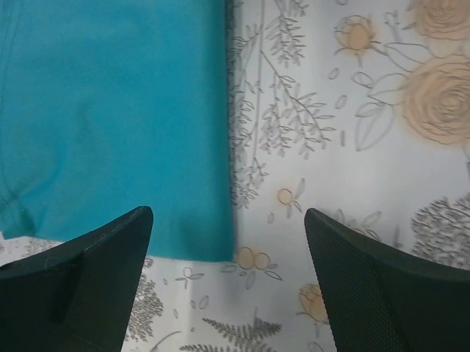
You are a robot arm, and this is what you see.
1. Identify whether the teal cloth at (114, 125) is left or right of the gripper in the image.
It's left for the teal cloth at (114, 125).
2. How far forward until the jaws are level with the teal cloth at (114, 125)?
Roughly 7.0 centimetres.
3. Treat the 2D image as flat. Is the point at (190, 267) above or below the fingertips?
In the 2D image, the point at (190, 267) is below the fingertips.
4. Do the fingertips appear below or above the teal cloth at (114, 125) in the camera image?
The fingertips appear below the teal cloth at (114, 125) in the camera image.
